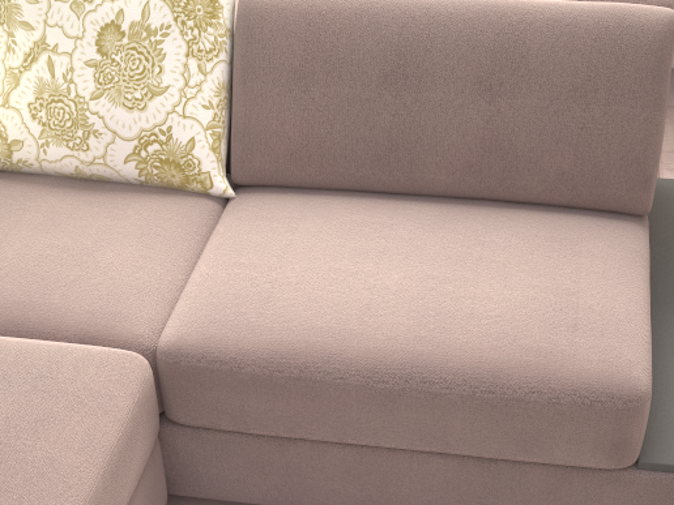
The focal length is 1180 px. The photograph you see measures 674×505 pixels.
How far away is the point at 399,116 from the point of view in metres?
2.24

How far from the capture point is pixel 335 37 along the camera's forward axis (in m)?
2.26

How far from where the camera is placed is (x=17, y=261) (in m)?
2.09

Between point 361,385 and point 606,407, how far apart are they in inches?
14.9

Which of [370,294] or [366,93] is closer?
[370,294]

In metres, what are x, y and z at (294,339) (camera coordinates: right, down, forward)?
(-0.07, 0.14, 1.89)

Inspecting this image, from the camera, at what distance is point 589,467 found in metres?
1.87

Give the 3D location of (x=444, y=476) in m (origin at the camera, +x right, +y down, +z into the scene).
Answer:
(0.18, 0.36, 1.92)

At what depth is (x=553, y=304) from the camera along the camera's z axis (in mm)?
1948

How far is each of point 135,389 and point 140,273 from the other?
0.95 ft

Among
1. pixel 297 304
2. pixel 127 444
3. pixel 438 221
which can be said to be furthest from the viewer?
pixel 438 221

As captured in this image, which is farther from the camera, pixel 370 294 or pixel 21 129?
pixel 21 129

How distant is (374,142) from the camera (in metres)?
2.25

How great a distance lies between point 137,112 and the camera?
2.27m

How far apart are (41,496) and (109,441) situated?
0.16 m

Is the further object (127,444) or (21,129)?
(21,129)

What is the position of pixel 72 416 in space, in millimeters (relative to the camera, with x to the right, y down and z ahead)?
(-387, 237, 1726)

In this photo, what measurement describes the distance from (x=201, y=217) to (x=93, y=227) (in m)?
0.20

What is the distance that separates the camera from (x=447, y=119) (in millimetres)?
2225

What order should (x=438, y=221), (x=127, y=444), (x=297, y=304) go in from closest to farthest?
(x=127, y=444) → (x=297, y=304) → (x=438, y=221)

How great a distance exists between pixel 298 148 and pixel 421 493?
2.30 feet

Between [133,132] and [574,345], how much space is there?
3.02 feet

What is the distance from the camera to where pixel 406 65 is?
2.24 m
